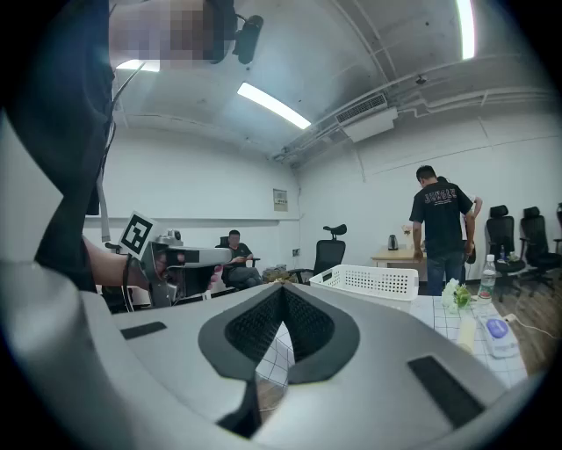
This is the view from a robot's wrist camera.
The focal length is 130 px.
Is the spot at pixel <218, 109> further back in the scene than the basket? Yes.
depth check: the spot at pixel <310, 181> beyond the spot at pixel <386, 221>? Yes.
